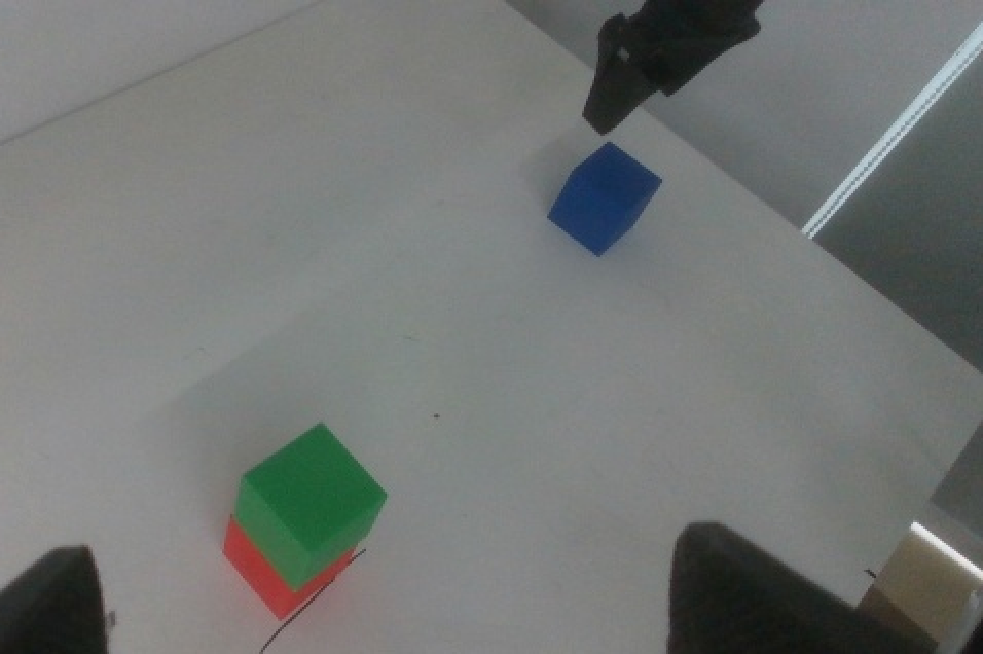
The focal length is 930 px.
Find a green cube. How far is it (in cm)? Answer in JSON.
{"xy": [309, 494], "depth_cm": 43.8}
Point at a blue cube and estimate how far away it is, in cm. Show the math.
Pixel: (611, 186)
Opposite edges: (573, 238), (632, 158)
Apparent size = √((632 − 573)² + (238 − 158)²) = 99 px
Physical size ≈ 7.2 cm
Distance from the camera = focal length × physical size ÷ apparent size = 930 × 7.2 ÷ 99 = 67.6 cm
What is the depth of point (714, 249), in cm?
72.7
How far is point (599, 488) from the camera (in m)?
0.59
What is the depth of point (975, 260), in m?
0.84
